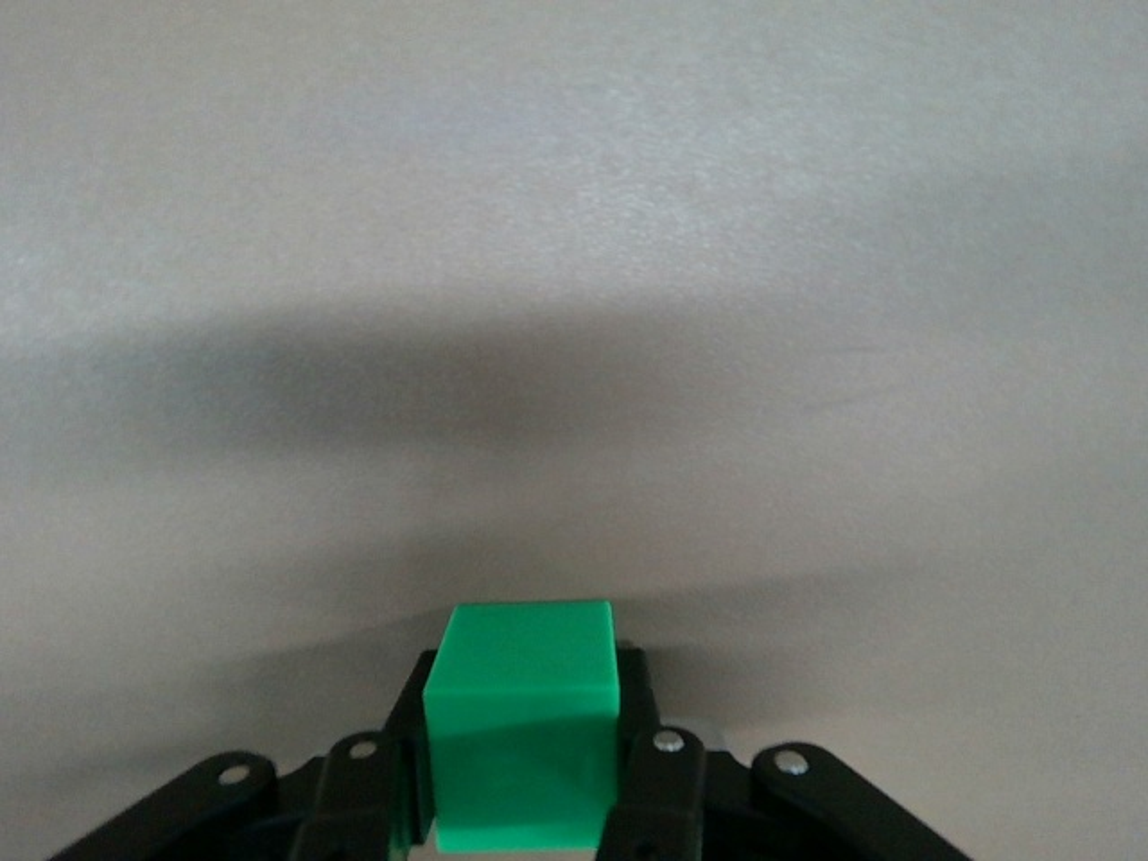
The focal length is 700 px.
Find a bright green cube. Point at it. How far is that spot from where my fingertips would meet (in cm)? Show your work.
Where the fingertips would meet: pixel (532, 686), depth ~ 16.4 cm
Bright green cube: pixel (521, 698), depth ~ 12.0 cm
Ahead = object depth - fingertip depth = 12.0 - 16.4 = -4.4 cm
Right of the fingertips ~ 0.1 cm
Down from the fingertips ~ -1.4 cm
Straight-line distance = sqrt(ahead**2 + right**2 + down**2) = sqrt((-4.4)**2 + 0.1**2 + (-1.4)**2) = 4.6 cm
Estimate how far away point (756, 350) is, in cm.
13.7
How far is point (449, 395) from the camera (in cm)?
13.9
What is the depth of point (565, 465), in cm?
14.2
